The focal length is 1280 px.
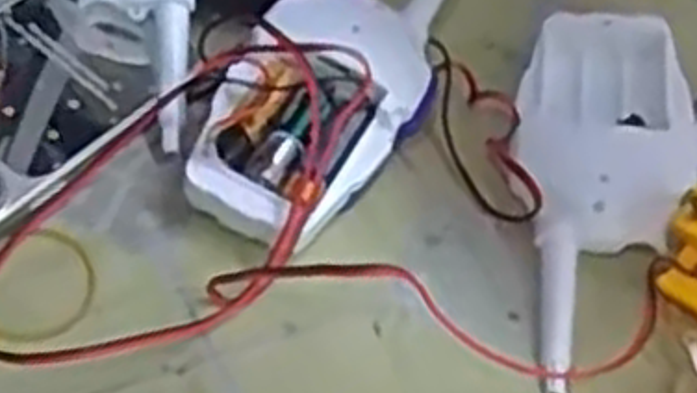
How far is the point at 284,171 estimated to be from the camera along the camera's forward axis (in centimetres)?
44.4

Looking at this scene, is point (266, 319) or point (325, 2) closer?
point (266, 319)

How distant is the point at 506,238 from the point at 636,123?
65mm

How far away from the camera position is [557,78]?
492 mm

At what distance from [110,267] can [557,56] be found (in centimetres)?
19.1

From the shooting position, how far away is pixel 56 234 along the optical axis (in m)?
0.440

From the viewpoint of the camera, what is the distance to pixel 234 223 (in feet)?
1.437

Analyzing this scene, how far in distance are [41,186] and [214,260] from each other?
0.065 meters

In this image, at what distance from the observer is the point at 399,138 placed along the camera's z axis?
466 millimetres

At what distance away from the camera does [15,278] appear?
424mm

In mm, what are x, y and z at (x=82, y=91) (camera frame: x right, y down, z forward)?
(-97, -38, 462)

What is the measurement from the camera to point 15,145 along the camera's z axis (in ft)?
1.455

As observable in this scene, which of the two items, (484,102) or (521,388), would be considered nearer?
(521,388)

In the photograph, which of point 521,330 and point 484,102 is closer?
point 521,330

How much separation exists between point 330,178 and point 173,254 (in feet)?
0.198

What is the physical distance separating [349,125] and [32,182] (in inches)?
4.40

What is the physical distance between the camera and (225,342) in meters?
0.418

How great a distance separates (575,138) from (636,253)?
0.051m

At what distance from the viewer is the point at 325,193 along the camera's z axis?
1.429 feet

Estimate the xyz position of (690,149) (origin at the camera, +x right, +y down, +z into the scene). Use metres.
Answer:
(0.120, -0.017, 0.460)

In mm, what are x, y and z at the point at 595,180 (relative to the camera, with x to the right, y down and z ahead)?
(85, -5, 446)
